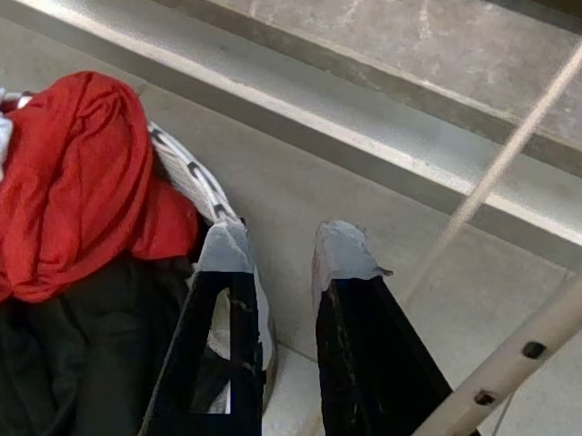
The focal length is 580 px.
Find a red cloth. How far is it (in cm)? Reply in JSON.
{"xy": [85, 208], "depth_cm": 39.4}
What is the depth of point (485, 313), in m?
0.691
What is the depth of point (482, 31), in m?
0.461
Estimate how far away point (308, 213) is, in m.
0.745
